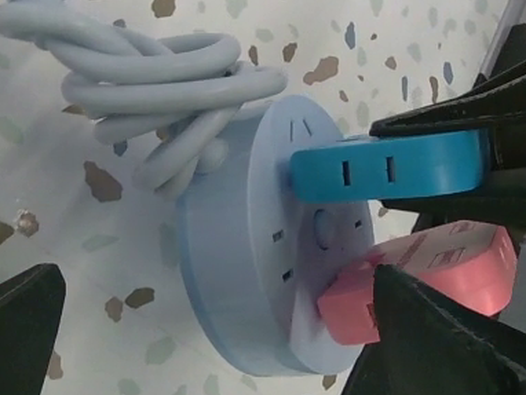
Shifting the pink plug at (464, 258) which way, left or right in the camera view, would widen the horizontal gap between it and the blue plug at (354, 168)?
A: left B: right
-> B
To narrow the gap between the pink plug at (464, 258) and the blue plug at (354, 168) by nudging only the blue plug at (354, 168), which side of the blue plug at (354, 168) do you touch, left or right, in the camera's view?
A: left B: right
-> A
If you pan a magnifier downward starting at the photo's top edge, which of the blue plug at (354, 168) or the pink plug at (464, 258) does it pass over first?
A: the blue plug B: the pink plug
-> A
